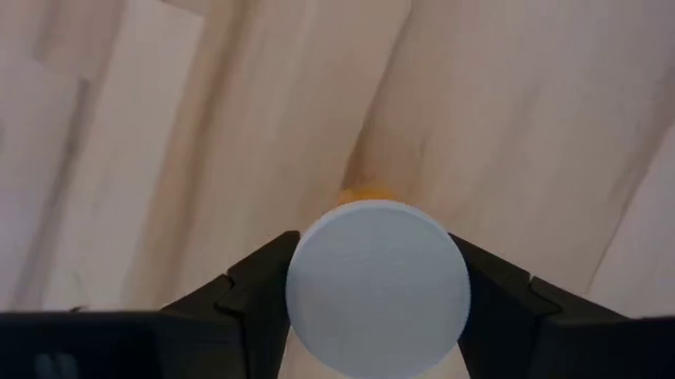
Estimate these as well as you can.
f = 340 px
### distance from pixel (177, 190) to pixel (257, 165)? Answer in centimetres. Number only.
4.2

### Would you say pixel (495, 243) is behind pixel (446, 250), depth-wise, from the camera's view? (Y/N)
Y

### i need the depth for pixel (633, 117)
Answer in centimetres. Number only.
16.0

### Give me the depth of pixel (633, 163). Answer in centimetres. Number only.
16.2

### How far back from the lens is pixel (177, 190)? Answer in centimetres. Number only.
16.8

### Looking at this photo, what's the depth of pixel (257, 165)? Answer in centimetres. Number only.
16.6

